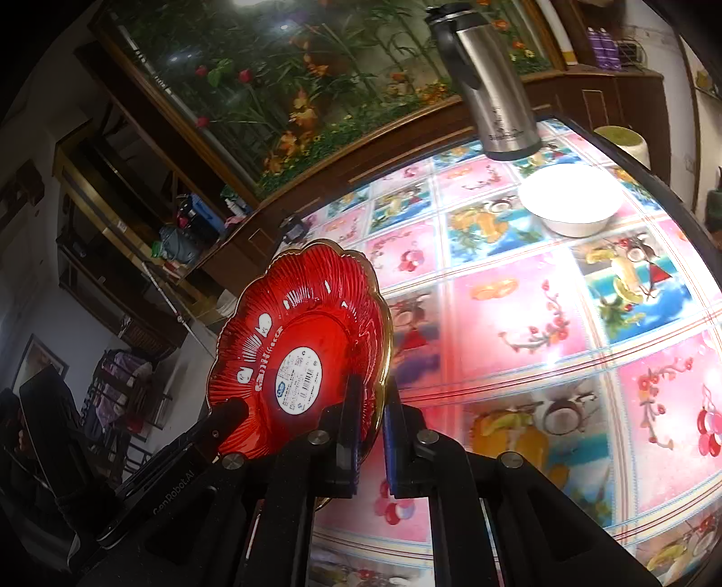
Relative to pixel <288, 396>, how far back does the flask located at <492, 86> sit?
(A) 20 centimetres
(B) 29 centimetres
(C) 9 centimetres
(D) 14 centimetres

D

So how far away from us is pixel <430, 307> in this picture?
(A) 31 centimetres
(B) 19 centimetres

A

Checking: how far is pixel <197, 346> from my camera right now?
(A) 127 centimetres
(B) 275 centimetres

B

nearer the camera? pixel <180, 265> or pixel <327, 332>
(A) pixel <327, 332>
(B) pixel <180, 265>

A

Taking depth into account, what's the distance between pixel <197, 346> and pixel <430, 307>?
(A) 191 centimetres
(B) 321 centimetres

B

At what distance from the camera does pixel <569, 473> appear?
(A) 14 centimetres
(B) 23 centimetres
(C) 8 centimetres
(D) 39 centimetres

A

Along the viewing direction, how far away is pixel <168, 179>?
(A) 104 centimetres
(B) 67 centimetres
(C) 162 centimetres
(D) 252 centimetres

C

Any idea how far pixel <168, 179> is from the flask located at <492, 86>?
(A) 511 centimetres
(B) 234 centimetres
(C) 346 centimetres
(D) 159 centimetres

B

